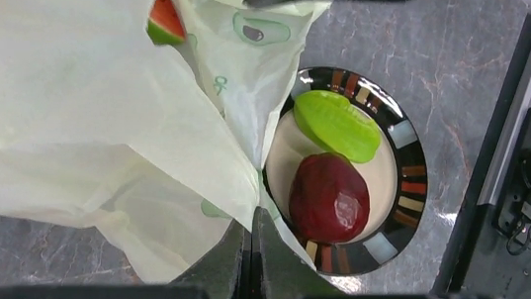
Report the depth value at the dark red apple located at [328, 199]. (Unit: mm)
Depth: 342 millimetres.
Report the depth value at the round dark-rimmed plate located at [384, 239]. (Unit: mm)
Depth: 413 millimetres.
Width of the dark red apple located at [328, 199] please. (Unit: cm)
7.1 centimetres or so.
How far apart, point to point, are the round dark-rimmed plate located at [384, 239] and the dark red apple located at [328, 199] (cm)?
About 11.2 centimetres apart.
